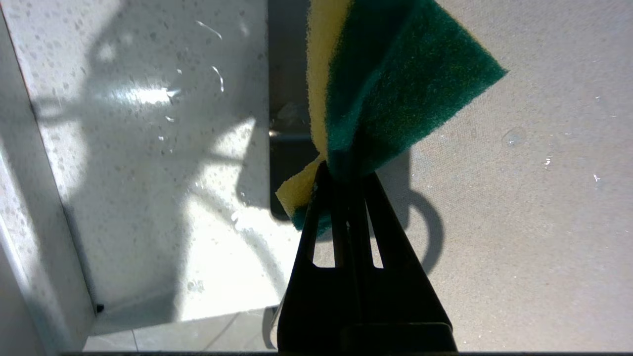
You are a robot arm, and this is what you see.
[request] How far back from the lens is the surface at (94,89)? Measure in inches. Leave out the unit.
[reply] 8.9
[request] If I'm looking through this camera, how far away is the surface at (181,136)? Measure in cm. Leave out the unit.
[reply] 25.5
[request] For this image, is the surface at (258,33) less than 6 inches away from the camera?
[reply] No.
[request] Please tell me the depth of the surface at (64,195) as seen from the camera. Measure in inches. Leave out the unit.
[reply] 9.7
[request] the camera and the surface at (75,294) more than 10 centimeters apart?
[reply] Yes.
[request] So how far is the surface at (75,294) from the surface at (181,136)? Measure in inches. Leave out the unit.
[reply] 6.6
